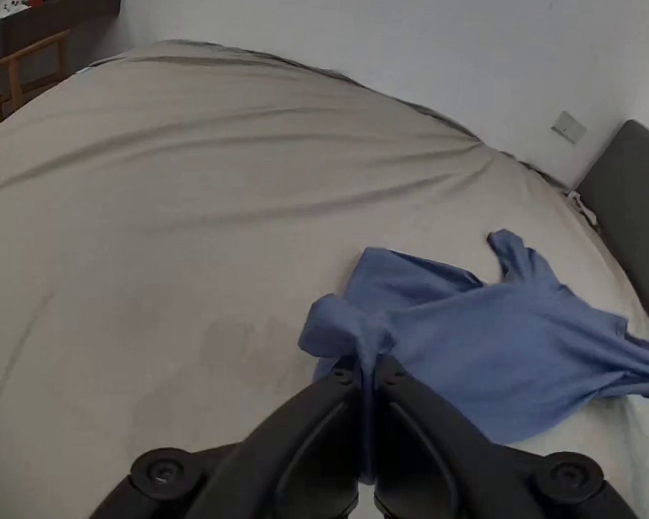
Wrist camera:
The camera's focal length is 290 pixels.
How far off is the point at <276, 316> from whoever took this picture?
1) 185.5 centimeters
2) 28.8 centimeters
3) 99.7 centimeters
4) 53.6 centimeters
2)
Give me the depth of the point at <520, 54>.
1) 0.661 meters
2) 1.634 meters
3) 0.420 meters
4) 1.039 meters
1)
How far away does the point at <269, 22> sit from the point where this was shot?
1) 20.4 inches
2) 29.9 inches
2)
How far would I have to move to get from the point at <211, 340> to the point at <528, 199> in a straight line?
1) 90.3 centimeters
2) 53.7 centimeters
1)
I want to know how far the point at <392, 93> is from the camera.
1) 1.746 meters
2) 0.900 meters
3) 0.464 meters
2)
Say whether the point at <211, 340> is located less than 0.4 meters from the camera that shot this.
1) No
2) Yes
2)
